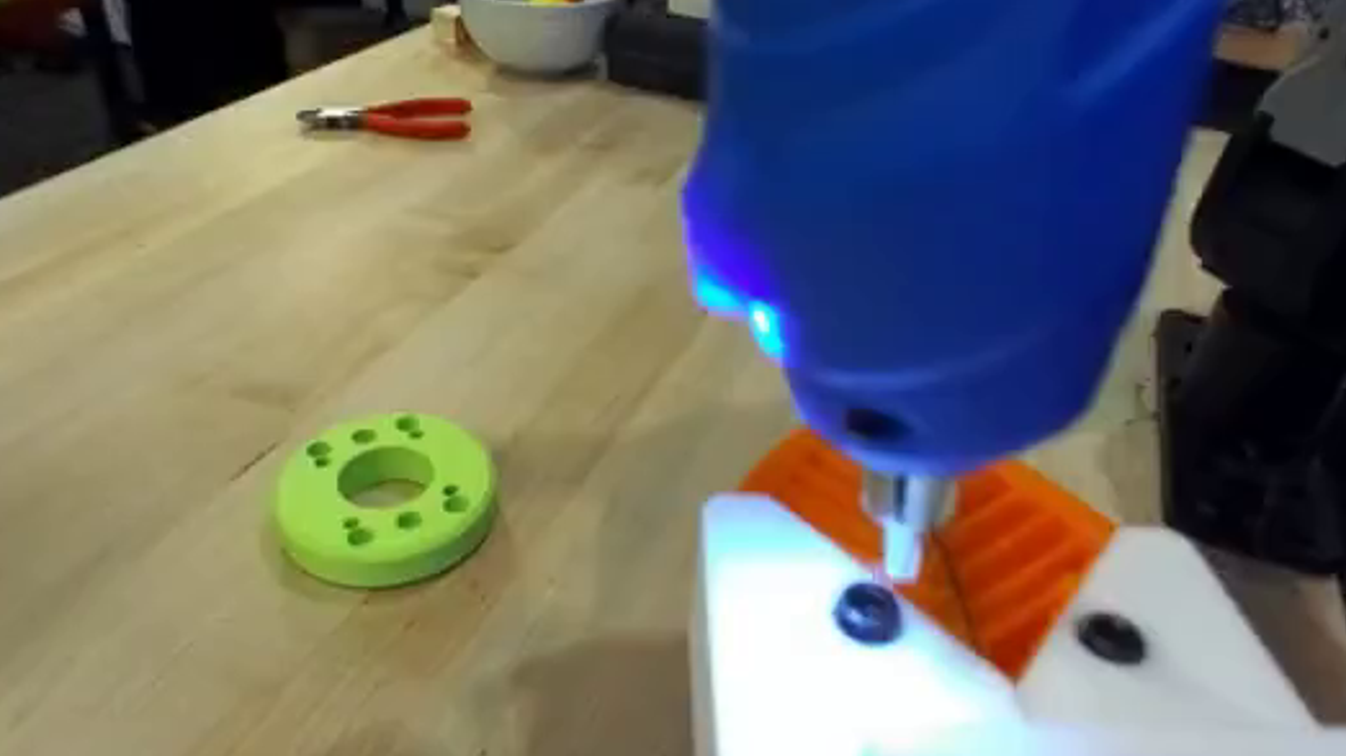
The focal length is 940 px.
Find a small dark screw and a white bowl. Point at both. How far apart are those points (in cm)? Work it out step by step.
Small dark screw: at (871, 610), depth ≈ 11.1 cm
White bowl: at (534, 16), depth ≈ 79.2 cm
Offset in the image plane ≈ 36.4 cm
Depth offset = 79.2 - 11.1 = 68.1 cm
Total distance = √(offset in the image plane² + depth offset²) = √(36.4² + 68.1²) = 77.2 cm
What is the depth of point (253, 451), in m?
0.422
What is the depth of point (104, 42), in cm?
244.2
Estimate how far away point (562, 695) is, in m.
0.329
